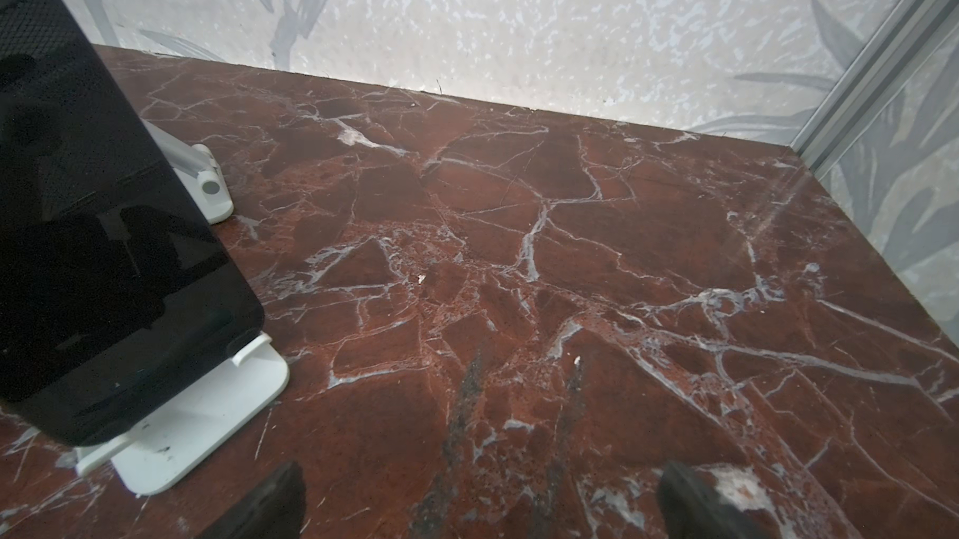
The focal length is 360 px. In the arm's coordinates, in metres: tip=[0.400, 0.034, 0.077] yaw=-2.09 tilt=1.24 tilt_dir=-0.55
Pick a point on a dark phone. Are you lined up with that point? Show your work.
Dark phone: pixel (121, 303)
Where the gripper would land, going straight down: (467, 534)
Gap right in the picture: about -0.126 m
Gap up in the picture: about 0.049 m
Picture right, in the arm's axes = (cos(yaw), sin(yaw)) = (cos(-2.09), sin(-2.09)) = (-0.496, -0.868)
Picture up, in the arm's axes = (-sin(yaw), cos(yaw)) = (0.868, -0.496)
Move = gap right * picture right + gap up * picture up = -0.126 * (-0.496, -0.868) + 0.049 * (0.868, -0.496) = (0.105, 0.085) m
Target = tip + move = (0.400, 0.034) + (0.105, 0.085) = (0.505, 0.119) m
Distance to move = sqrt(0.105^2 + 0.085^2) = 0.135 m
Lined up (within 0.02 m)? 0.135 >= 0.02, so no
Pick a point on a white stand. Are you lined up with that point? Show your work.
White stand: pixel (189, 426)
Where the gripper would land, going straight down: (467, 534)
Gap right in the picture: about -0.119 m
Gap up in the picture: about 0.031 m
Picture right, in the arm's axes = (cos(yaw), sin(yaw)) = (cos(-2.09), sin(-2.09)) = (-0.496, -0.868)
Picture up, in the arm's axes = (-sin(yaw), cos(yaw)) = (0.868, -0.496)
Move = gap right * picture right + gap up * picture up = -0.119 * (-0.496, -0.868) + 0.031 * (0.868, -0.496) = (0.086, 0.088) m
Target = tip + move = (0.400, 0.034) + (0.086, 0.088) = (0.486, 0.122) m
Distance to move = sqrt(0.086^2 + 0.088^2) = 0.123 m
Lined up (within 0.02 m)? 0.123 >= 0.02, so no
